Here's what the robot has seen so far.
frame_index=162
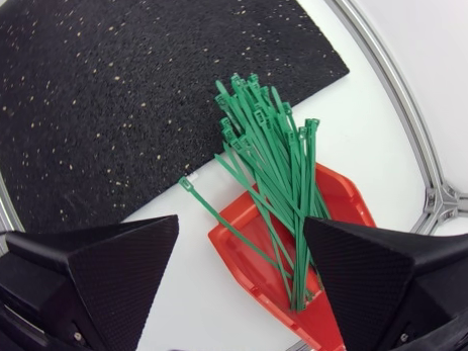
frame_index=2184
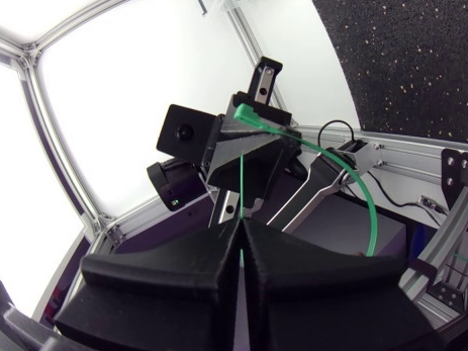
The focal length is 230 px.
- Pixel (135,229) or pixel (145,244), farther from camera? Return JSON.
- {"value": "pixel (145,244)"}
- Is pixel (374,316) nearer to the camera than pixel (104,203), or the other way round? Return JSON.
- {"value": "pixel (374,316)"}
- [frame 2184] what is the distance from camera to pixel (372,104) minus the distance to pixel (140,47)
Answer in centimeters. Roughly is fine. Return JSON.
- {"value_cm": -23}
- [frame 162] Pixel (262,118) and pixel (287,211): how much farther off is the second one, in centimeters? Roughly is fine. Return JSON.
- {"value_cm": 4}
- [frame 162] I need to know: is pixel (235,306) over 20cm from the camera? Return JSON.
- {"value": true}
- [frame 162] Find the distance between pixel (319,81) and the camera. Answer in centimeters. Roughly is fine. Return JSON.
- {"value_cm": 32}
